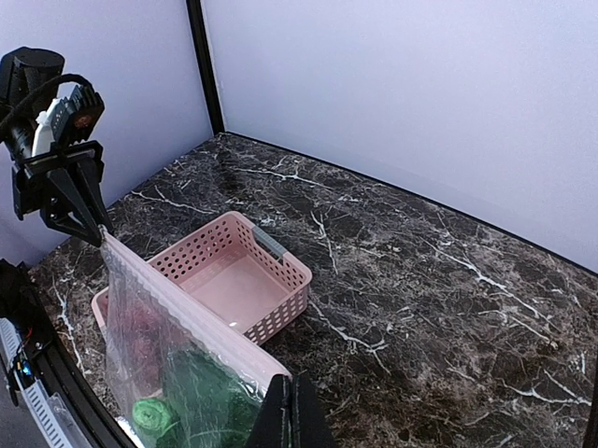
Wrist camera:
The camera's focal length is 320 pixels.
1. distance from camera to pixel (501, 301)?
~0.462 m.
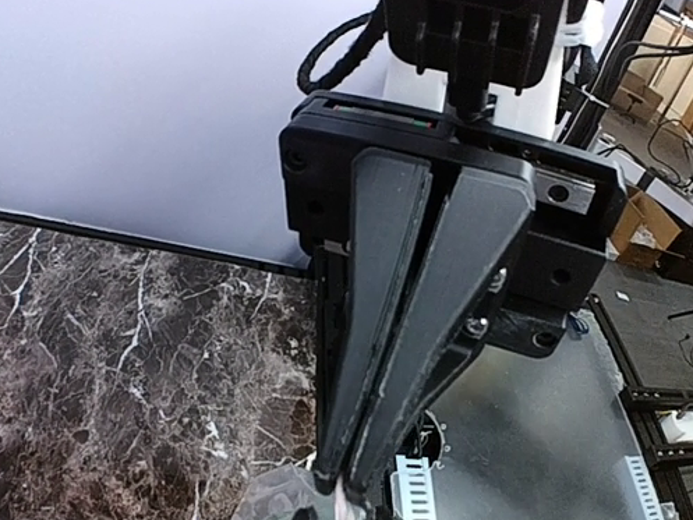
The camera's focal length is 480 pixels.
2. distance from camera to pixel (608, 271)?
~2.663 m.
